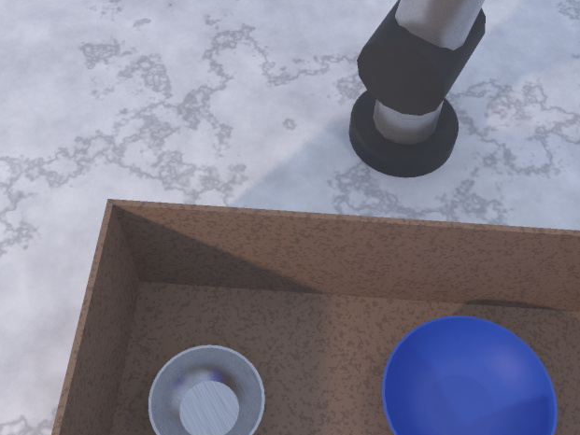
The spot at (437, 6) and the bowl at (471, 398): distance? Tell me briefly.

approx 40.8 centimeters

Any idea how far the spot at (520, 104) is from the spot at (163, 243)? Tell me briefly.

53.7 centimeters

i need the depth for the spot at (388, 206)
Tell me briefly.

91.2 centimeters, roughly.

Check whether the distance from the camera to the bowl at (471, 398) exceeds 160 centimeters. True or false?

false

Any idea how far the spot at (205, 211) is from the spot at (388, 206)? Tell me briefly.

roughly 28.9 centimeters

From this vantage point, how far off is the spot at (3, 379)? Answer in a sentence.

The depth is 79.1 centimeters.

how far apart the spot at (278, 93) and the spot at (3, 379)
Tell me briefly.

Best guess: 49.9 centimeters.

